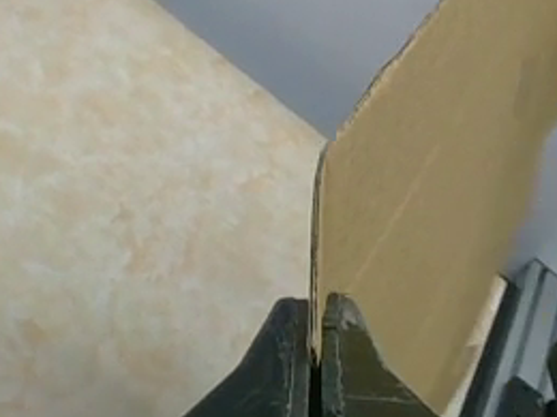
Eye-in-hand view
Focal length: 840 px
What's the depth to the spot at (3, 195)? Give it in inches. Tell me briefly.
I'd say 23.0 inches.

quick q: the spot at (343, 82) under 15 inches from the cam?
No.

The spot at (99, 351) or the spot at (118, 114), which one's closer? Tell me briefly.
Closer: the spot at (99, 351)

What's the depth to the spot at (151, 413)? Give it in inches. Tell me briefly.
The depth is 20.5 inches.

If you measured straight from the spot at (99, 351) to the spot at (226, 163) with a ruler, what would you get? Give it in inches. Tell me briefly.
Approximately 10.1 inches.

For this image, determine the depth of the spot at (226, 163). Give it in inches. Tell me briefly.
About 29.3 inches.

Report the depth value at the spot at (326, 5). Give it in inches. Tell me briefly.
Depth: 34.6 inches.

